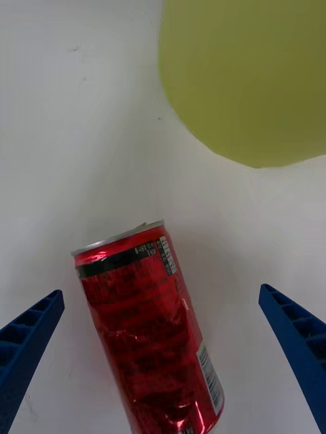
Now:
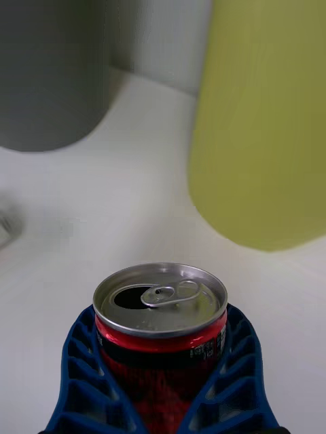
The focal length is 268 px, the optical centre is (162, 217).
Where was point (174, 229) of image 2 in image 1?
[131, 123]
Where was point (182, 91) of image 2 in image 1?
out of view
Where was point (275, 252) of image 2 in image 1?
[261, 169]
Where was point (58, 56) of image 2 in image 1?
out of view
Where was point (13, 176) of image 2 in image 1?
out of view
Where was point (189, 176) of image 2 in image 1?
[160, 43]
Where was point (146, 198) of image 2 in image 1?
[92, 71]
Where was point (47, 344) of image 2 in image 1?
out of view
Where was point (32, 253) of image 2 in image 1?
out of view
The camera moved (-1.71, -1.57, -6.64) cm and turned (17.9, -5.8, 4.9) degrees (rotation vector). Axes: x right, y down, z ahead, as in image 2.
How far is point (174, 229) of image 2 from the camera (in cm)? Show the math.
Match in image 1: (131, 123)
Lens distortion: small
With the camera's turn undone = (131, 123) rotated by (-17.9, 5.8, -4.9) degrees = (155, 212)
Parallax in x = 155 − 174 = -19 px
Pixels from centre = 155 − 162 = -7 px
Depth = (focal length × move right − pixels from centre × move ahead) ÷ parallax = (268 × (-1.71) − (-7) × (-6.64)) ÷ (-19) = (-458.28 − 46.48) ÷ (-19) = -504.76 ÷ (-19) = 26.6 cm
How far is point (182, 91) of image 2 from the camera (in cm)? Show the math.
Match in image 1: out of view, so can't triangulate
Depth ≈ 33.7 cm
